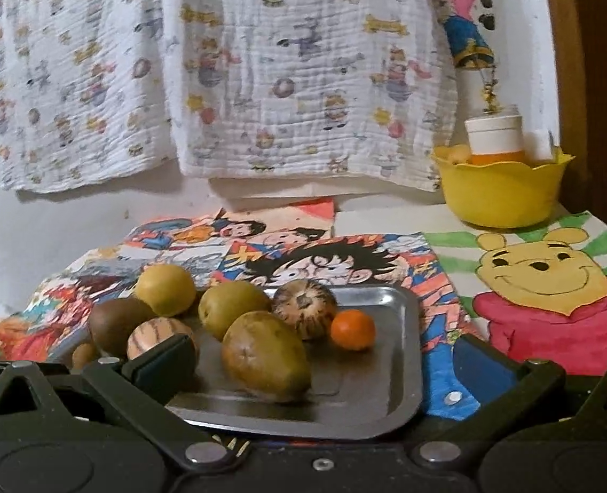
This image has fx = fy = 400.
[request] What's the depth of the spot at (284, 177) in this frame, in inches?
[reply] 26.1 in
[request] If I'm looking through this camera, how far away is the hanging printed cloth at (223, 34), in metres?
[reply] 0.589 m
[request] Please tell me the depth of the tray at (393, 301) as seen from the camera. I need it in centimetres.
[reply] 35.3 cm
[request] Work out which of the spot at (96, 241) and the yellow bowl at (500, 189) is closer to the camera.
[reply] the yellow bowl at (500, 189)
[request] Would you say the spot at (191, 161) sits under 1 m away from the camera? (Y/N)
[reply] Y
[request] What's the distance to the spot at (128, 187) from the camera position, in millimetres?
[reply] 734 mm
